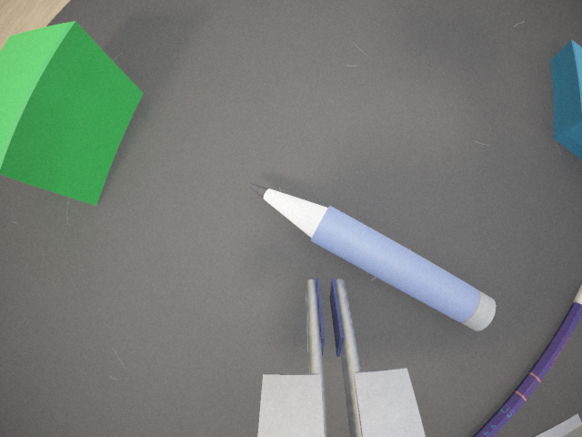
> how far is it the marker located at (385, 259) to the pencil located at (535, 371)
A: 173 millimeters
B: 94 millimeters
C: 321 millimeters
B: 94 millimeters
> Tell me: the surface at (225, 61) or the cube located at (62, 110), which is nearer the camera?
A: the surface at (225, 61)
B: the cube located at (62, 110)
B: the cube located at (62, 110)
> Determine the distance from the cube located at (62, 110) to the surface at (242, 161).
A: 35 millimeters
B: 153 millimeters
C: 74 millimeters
C: 74 millimeters
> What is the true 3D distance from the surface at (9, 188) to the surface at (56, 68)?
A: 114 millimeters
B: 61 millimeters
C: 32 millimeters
A: 114 millimeters
